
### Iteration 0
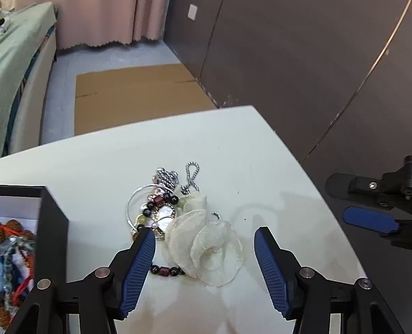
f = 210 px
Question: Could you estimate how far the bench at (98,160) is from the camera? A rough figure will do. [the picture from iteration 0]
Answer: Approximately 199 millimeters

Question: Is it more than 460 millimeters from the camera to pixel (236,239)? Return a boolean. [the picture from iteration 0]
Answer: False


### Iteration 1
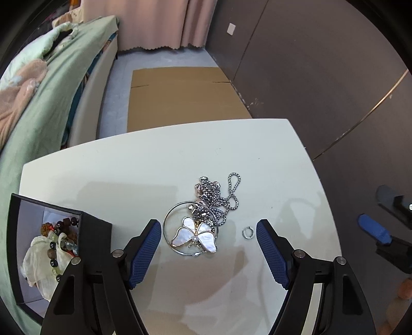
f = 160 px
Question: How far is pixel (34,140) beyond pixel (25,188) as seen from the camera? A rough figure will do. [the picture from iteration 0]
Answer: Approximately 405 millimeters

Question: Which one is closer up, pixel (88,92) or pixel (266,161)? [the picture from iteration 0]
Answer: Pixel (266,161)

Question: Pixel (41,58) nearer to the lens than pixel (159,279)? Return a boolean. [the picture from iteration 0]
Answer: False

